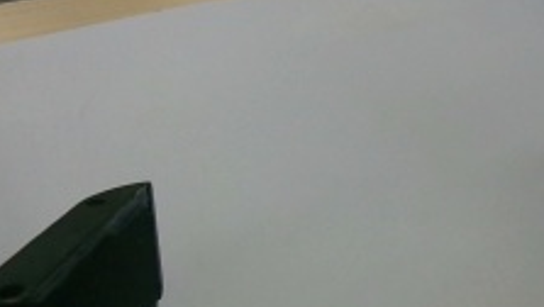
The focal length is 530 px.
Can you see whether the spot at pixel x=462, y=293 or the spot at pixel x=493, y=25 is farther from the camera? spot at pixel x=493, y=25
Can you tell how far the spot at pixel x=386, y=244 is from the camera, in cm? 30
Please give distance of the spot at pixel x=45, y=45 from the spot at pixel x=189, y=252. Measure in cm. 23
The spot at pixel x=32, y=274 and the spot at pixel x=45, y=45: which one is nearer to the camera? spot at pixel x=32, y=274
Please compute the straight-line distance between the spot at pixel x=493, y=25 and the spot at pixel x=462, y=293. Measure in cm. 33
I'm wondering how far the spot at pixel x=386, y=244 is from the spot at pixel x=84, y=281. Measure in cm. 25
